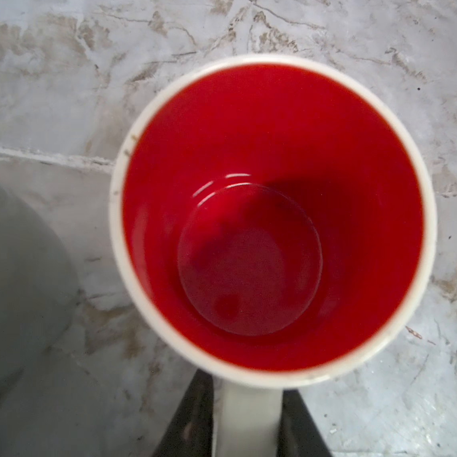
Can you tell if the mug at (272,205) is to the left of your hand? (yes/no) No.
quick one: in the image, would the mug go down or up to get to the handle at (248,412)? Down.
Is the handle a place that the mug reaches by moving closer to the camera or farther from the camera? Closer.
